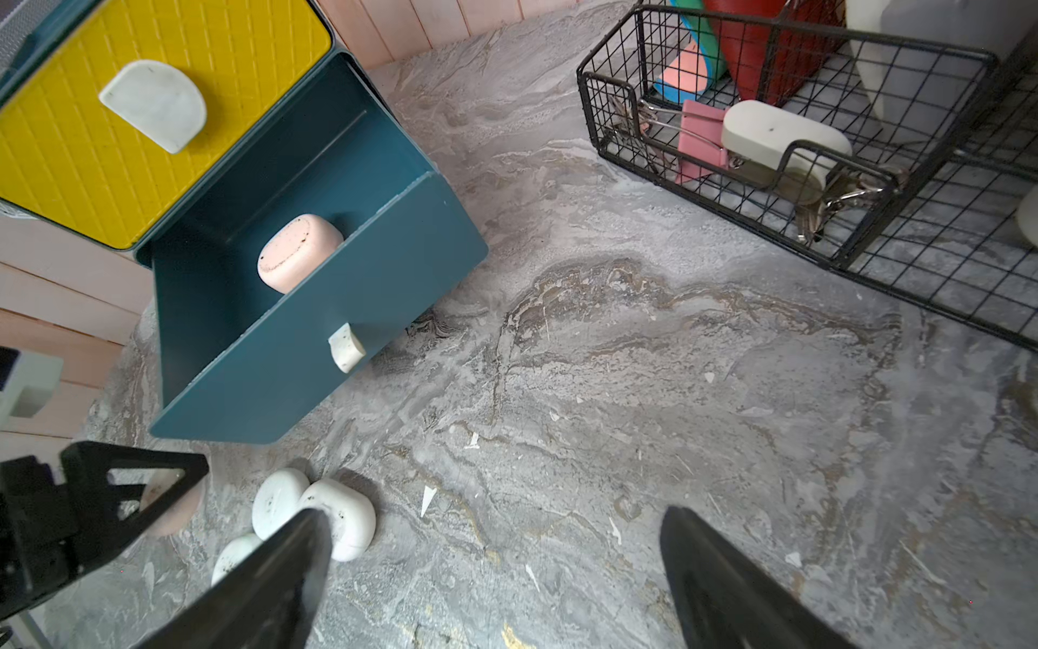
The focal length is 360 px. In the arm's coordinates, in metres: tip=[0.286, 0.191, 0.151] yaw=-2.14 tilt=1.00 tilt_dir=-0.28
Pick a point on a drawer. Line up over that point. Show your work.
Drawer: at (330, 158)
Going straight down, the gripper lands at: (598, 522)
Gap right in the image ~ -0.179 m
Gap up in the image ~ 0.255 m
Image right, in the arm's axes = (cos(yaw), sin(yaw)) = (cos(-2.14), sin(-2.14)) = (-0.539, -0.842)
Image up, in the arm's axes = (-sin(yaw), cos(yaw)) = (0.842, -0.539)
Move = gap right * image right + gap up * image up = -0.179 * (-0.539, -0.842) + 0.255 * (0.842, -0.539) = (0.311, 0.013) m
Goal = tip + move = (0.286, 0.191) + (0.311, 0.013) = (0.597, 0.204) m
Distance to move = sqrt(0.311**2 + 0.013**2) = 0.311 m
Lined up before the move (within 0.02 m)? 0.311 >= 0.02, so no
